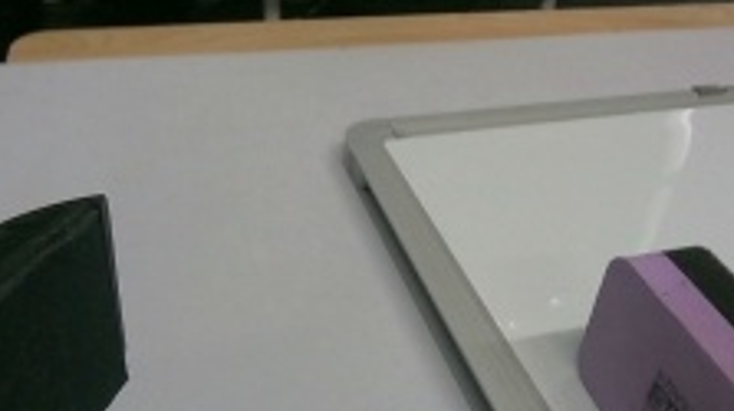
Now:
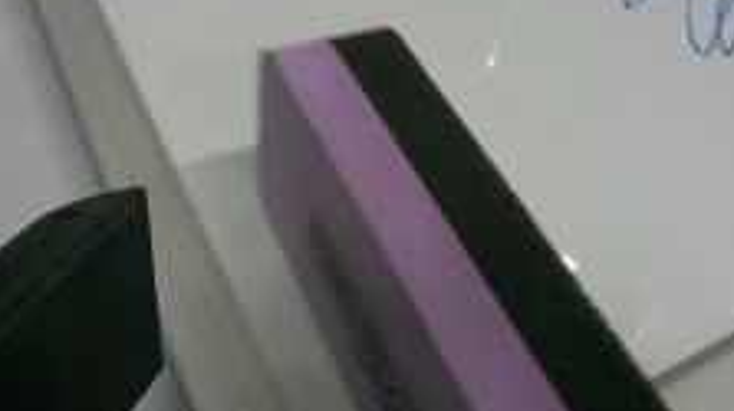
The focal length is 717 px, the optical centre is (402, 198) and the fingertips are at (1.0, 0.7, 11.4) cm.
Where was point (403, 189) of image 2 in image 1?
out of view
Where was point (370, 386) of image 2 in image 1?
out of view
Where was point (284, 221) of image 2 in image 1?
[608, 386]
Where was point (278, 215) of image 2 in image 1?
[597, 382]
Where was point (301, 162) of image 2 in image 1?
[649, 339]
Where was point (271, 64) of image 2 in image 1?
[622, 267]
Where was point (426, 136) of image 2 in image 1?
out of view
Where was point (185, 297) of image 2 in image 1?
out of view
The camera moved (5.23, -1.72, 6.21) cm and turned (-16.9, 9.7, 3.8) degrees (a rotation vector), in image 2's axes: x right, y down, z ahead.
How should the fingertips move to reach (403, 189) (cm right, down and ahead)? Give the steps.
Match in image 1: out of view, so can't triangulate
Depth: about 12.1 cm
Right of the camera = (x - centre x) * depth / focal length = (403 - 402) * 12.1 / 717 = 0.0 cm
Down from the camera = (y - centre y) * depth / focal length = (189 - 198) * 12.1 / 717 = -0.2 cm
From the fingertips = (right, down, depth) - fingertips = (0.0, -0.2, 12.1) - (1.0, 0.7, 11.4) = (-1.0, -0.9, 0.7) cm
Between the fingers? maybe
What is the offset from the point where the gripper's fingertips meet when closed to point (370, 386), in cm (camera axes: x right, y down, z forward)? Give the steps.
Match in image 1: out of view, so can't triangulate
Depth: about 13.7 cm
Right of the camera = (x - centre x) * depth / focal length = (370 - 402) * 13.7 / 717 = -0.6 cm
Down from the camera = (y - centre y) * depth / focal length = (386 - 198) * 13.7 / 717 = 3.6 cm
From the fingertips = (right, down, depth) - fingertips = (-0.6, 3.6, 13.7) - (1.0, 0.7, 11.4) = (-1.6, 2.9, 2.3) cm
Between the fingers? no
